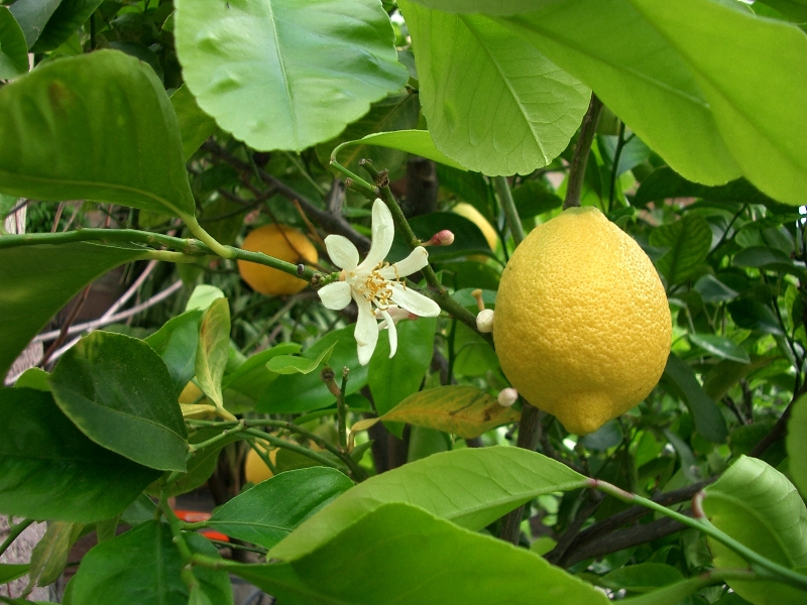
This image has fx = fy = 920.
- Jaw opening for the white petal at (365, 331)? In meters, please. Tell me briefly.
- It measures about 0.009 meters.
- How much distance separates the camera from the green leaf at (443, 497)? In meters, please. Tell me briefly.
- Roughly 0.276 meters.
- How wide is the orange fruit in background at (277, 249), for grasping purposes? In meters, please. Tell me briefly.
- Looks like 0.058 meters.
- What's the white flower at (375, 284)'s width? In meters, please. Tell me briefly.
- Probably around 0.042 meters.
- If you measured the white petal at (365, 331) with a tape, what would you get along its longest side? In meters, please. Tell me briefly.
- Somewhere around 0.026 meters.
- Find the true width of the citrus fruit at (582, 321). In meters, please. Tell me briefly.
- Approximately 0.063 meters.
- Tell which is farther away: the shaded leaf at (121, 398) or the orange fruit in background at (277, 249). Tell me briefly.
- It's the orange fruit in background.
